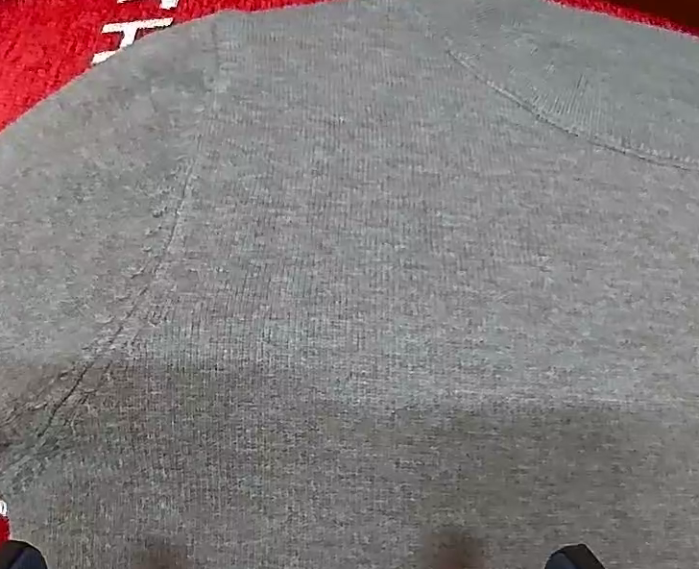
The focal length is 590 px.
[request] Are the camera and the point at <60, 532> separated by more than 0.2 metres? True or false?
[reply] false
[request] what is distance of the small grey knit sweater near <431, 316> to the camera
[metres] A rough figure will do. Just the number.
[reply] 0.17
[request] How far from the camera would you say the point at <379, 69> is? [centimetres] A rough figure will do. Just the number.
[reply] 21
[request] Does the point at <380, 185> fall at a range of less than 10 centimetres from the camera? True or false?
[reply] false
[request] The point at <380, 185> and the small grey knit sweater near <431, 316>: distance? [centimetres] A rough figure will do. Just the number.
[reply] 5
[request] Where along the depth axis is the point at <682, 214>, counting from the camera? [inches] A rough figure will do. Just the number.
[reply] 7
